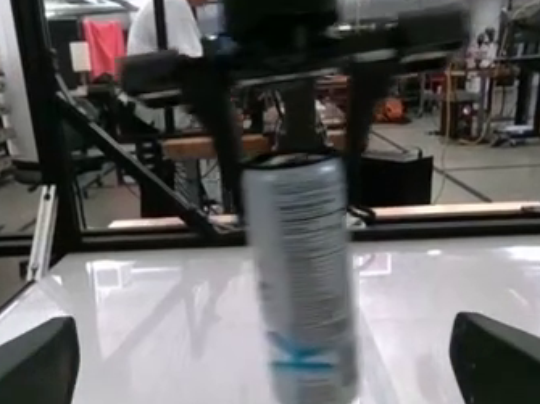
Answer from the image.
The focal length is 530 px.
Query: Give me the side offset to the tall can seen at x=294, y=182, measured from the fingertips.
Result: Right 2.9 centimeters.
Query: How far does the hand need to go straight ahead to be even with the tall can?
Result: Approximately 18.2 centimeters.
